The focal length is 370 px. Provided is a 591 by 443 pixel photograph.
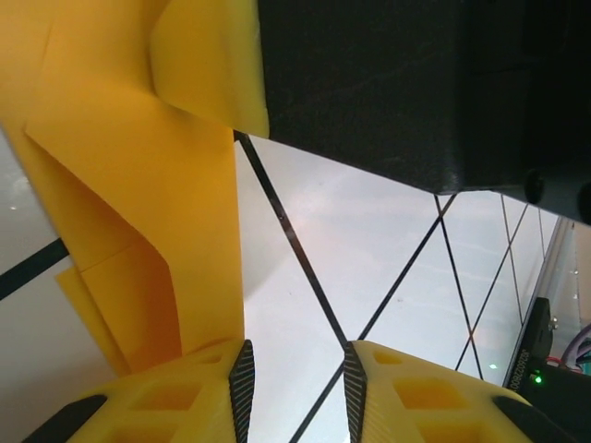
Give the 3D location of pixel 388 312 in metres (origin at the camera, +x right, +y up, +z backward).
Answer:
(0.044, -0.041, -0.170)

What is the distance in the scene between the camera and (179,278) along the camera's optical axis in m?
0.093

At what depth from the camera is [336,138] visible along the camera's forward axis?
0.061 meters

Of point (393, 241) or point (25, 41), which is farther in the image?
point (393, 241)

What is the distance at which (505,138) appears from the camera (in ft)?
0.205

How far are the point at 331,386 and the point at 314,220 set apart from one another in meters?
0.066

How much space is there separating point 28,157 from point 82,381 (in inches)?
1.93

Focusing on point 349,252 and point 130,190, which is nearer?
point 130,190

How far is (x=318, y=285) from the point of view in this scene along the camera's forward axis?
0.134 metres

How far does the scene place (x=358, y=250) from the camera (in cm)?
15.1

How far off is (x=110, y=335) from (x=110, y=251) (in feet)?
0.064

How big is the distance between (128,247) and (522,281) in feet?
1.194

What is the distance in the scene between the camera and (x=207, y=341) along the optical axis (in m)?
0.099

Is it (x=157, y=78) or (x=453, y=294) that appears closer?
(x=157, y=78)

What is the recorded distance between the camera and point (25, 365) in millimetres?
72

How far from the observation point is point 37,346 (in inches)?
2.90

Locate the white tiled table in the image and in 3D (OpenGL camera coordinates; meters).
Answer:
(369, 240), at (0.032, -0.007, -0.156)

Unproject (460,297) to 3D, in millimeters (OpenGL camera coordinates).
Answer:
(107, -47, -233)
